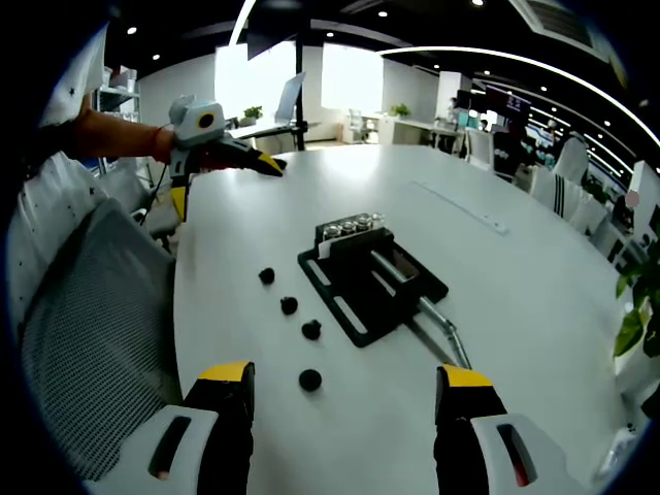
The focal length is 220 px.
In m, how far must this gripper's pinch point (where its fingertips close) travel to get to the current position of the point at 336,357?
0.069

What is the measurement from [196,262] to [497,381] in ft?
1.364

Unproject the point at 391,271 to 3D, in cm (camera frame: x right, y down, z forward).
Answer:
(5.3, 0.7, 22.4)

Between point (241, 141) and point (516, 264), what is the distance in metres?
0.518

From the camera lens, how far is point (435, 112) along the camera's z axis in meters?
4.745

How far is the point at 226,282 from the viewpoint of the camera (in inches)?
10.02

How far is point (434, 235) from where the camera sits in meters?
0.348

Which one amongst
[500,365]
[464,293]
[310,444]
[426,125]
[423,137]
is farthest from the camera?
[423,137]

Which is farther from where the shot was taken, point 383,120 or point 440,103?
point 440,103

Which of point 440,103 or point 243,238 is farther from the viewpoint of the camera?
point 440,103

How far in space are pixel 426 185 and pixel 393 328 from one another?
46.6 centimetres

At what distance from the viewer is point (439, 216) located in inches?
15.97

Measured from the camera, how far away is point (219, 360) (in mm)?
176

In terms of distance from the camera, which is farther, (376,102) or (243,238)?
(376,102)

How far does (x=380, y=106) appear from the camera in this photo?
13.862 ft

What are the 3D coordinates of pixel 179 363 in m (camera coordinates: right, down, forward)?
(-0.166, 0.102, 0.165)

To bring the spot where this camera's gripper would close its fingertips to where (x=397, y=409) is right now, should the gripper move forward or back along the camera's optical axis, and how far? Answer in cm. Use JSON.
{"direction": "forward", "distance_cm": 2.6}

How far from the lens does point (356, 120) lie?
3.768m

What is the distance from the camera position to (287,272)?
0.272 metres

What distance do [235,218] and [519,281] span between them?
1.682 feet

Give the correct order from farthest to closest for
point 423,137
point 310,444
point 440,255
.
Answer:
point 423,137 > point 440,255 > point 310,444

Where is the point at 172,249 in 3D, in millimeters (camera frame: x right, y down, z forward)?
(-1261, -118, 1294)

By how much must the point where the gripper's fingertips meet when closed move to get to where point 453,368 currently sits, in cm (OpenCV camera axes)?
(7.5, 1.1, 0.2)

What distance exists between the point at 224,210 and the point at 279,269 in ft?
0.777

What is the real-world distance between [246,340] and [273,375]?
48 millimetres

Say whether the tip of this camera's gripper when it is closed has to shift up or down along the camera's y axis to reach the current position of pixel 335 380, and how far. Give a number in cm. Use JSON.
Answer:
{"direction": "down", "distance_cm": 3.9}

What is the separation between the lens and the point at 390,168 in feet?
2.058
